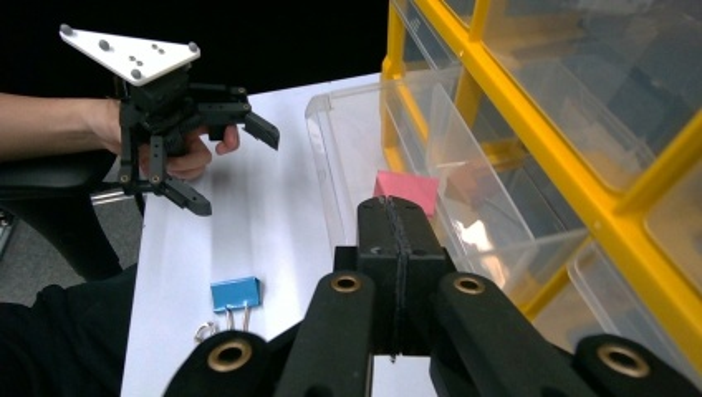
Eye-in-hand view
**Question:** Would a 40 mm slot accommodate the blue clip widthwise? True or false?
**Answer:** True.

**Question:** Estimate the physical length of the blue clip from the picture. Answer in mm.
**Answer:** 41 mm.

